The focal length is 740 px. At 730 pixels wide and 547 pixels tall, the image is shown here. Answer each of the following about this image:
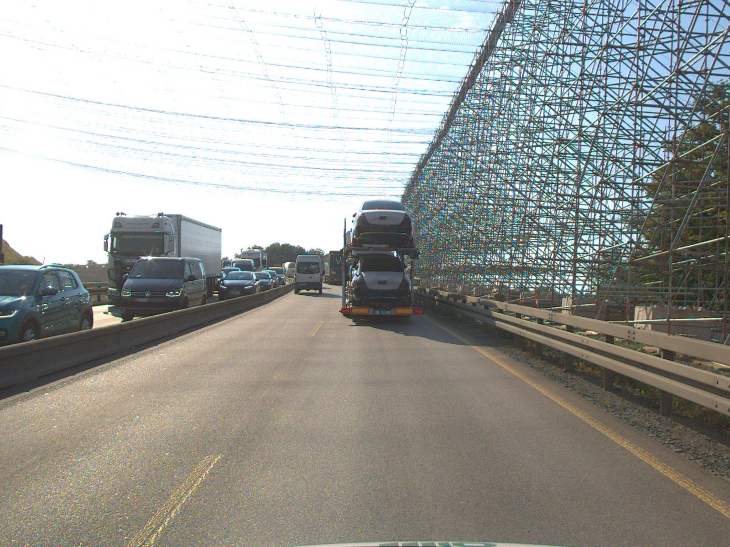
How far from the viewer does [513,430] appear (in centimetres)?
733

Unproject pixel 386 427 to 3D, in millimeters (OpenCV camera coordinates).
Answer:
(215, 1478, 7429)

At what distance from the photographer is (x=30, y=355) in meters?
10.4

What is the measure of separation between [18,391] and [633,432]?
7.42 meters

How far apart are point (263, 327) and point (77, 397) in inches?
444

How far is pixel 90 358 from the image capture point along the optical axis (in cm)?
1238

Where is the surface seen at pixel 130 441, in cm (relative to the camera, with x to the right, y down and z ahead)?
(-211, 144, 676)

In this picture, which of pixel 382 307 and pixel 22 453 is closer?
pixel 22 453

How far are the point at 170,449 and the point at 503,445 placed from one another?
115 inches

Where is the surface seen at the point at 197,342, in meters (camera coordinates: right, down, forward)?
(-3.65, 1.42, 16.27)

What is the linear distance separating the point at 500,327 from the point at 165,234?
18.6m

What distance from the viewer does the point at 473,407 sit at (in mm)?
8494

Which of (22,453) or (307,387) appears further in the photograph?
(307,387)

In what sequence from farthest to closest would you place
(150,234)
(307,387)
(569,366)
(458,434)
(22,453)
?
(150,234) → (569,366) → (307,387) → (458,434) → (22,453)

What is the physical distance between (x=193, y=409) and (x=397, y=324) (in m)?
14.8

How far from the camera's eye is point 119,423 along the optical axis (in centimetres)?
751

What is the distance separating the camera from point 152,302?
22.8m

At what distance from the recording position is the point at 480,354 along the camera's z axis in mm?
14136

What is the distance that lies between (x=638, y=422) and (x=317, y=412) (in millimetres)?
3476

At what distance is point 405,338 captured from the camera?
17.8m

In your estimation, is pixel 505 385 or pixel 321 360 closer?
pixel 505 385

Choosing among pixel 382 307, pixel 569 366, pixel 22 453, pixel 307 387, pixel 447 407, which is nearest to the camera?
pixel 22 453

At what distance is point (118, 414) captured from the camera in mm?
8005
